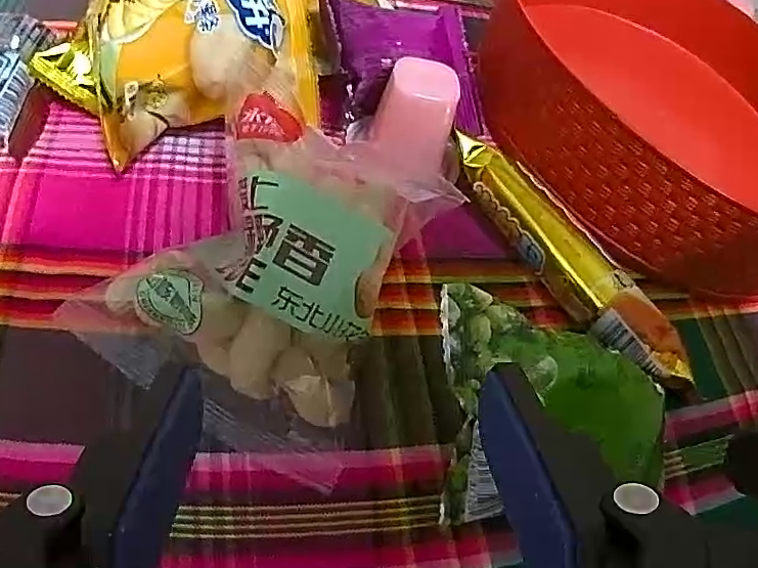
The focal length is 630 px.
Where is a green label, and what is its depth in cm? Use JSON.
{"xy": [312, 248], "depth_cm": 15.0}
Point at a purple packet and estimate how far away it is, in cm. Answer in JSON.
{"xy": [368, 36], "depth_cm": 24.0}
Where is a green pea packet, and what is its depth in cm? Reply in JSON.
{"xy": [590, 387], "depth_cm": 15.0}
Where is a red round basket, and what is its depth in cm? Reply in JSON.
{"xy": [664, 119], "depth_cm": 30.3}
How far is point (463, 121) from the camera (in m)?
0.25
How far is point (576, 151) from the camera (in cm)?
22.3
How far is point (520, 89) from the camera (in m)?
0.24
